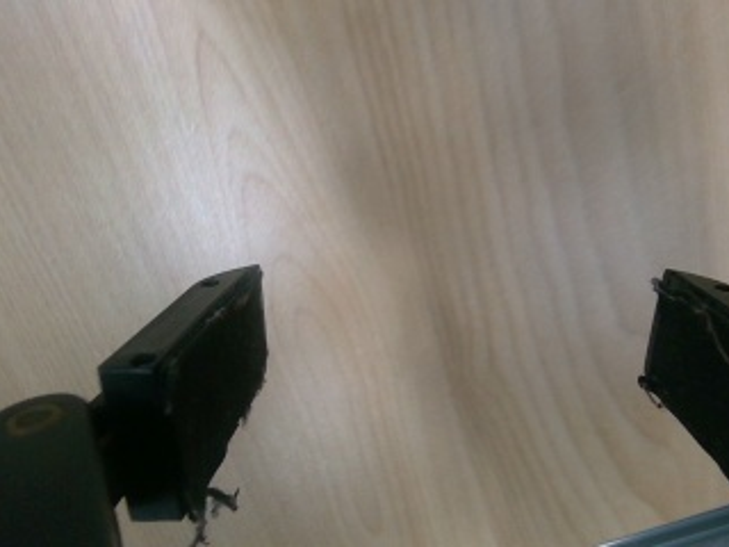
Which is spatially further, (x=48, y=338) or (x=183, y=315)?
(x=48, y=338)

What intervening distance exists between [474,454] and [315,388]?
0.237 ft

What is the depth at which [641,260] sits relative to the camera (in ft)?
0.593

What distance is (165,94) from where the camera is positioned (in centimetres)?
16.6

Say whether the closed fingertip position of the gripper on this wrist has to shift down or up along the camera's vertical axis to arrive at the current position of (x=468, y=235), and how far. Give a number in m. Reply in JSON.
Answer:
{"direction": "up", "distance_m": 0.020}

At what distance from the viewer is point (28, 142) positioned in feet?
0.559

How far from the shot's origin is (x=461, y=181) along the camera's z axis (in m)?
0.173

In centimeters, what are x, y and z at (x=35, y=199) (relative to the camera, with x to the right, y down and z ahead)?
(-11.0, -2.5, 17.5)

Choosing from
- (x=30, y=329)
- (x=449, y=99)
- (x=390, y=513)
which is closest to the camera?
(x=449, y=99)

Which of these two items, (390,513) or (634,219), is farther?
(390,513)

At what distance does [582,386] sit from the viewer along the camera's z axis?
0.195 meters

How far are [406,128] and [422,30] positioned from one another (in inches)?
1.24

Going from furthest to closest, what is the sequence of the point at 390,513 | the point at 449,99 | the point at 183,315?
the point at 390,513 → the point at 449,99 → the point at 183,315

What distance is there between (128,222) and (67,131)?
3.4cm

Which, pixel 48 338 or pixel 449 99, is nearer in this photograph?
pixel 449 99

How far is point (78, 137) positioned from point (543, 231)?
0.532 feet

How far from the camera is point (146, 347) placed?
2.75 inches

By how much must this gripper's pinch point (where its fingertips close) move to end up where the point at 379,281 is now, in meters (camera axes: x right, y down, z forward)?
(-0.013, -0.004, 0.072)

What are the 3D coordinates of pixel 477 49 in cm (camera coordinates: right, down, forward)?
(3.8, -7.5, 16.2)

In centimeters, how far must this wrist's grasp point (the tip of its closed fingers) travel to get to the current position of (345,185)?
7.7

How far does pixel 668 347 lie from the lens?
8.8cm

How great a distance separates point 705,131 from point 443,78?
0.098 m

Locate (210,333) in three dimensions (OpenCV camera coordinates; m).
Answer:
(-0.023, 0.009, 0.078)

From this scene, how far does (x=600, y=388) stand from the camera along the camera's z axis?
0.195 metres

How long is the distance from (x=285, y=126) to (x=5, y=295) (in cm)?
11.5

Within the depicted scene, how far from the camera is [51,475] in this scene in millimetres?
56

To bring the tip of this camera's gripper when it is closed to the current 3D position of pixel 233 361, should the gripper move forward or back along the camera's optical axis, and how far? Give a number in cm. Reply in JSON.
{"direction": "back", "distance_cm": 2.5}
